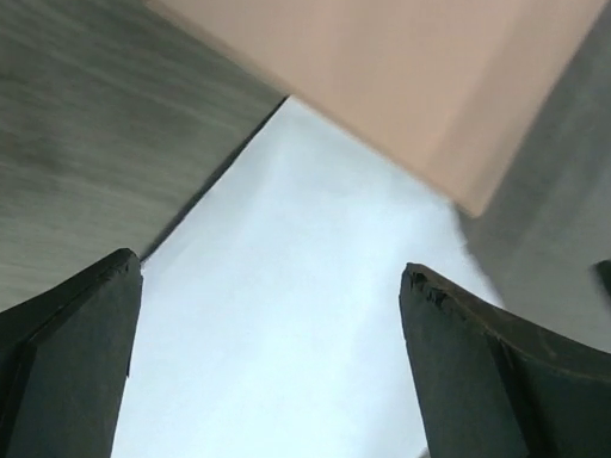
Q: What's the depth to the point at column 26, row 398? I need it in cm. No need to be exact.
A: 8
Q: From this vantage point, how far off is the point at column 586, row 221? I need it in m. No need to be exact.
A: 0.42
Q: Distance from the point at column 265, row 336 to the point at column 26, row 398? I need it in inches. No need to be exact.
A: 7
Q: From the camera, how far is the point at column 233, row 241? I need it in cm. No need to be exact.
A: 21
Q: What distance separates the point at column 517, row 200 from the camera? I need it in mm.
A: 343
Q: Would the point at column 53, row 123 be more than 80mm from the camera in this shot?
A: yes
